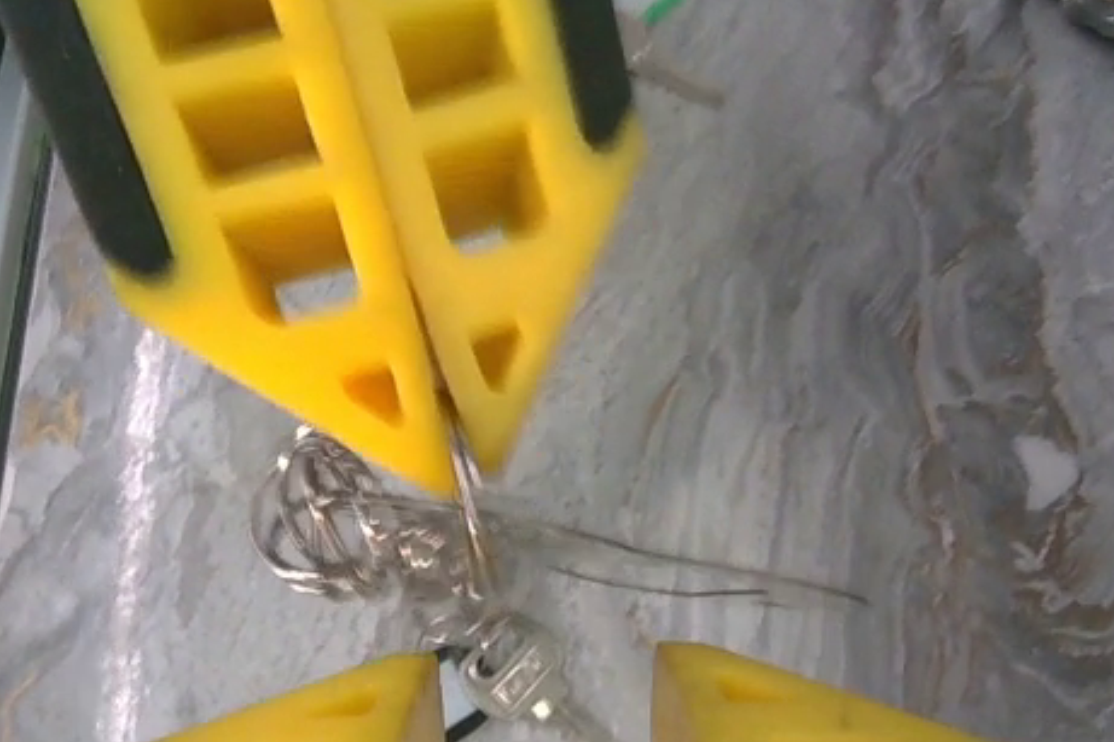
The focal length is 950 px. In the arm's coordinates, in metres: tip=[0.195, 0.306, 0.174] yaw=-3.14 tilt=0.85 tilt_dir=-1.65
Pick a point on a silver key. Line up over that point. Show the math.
Silver key: at (513, 675)
Spot straight below the gripper: (495, 721)
Gap right in the picture ≈ 0.005 m
Gap up in the picture ≈ 0.011 m
Picture right, in the arm's axes = (cos(yaw), sin(yaw)) = (cos(-3.14), sin(-3.14)) = (-1.000, -0.002)
Picture up, in the arm's axes = (-sin(yaw), cos(yaw)) = (0.002, -1.000)
Move = gap right × picture right + gap up × picture up = 0.005 × (-1.000, -0.002) + 0.011 × (0.002, -1.000) = (-0.005, -0.011) m
Target = tip + move = (0.195, 0.306) + (-0.005, -0.011) = (0.190, 0.295) m
Distance to move = √((-0.005)² + (-0.011)²) = 0.012 m
Lined up to begin with (within 0.02 m)? 0.012 < 0.02, so yes
